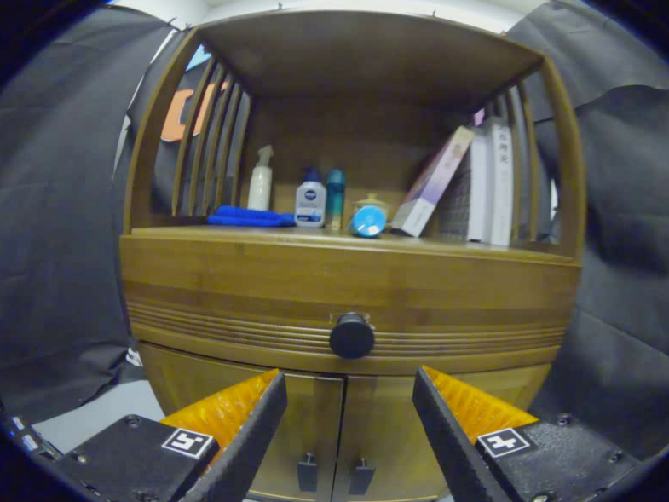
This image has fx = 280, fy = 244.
Report the depth value at pixel (450, 82). I need it in inches. Use a full sentence. Measured from the camera, pixel (450, 82) is 16.2 inches away.
Can you measure pixel (355, 175) to the blue cloth seen at (250, 217), in inches? Use a full sentence. A string stretched from pixel (355, 175) to the blue cloth seen at (250, 217) would measure 10.9 inches.
Looking at this photo, is the white spray bottle seen at (259, 178) or the blue cloth seen at (250, 217) farther from where the picture was taken? Use a full sentence. Of the white spray bottle seen at (259, 178) and the blue cloth seen at (250, 217), the one sitting further away is the white spray bottle.
Tell me the distance from the camera to the white lotion bottle seen at (311, 199). I need it in inches. Use a full sentence. The estimated depth of the white lotion bottle seen at (311, 199) from the camera is 23.8 inches.
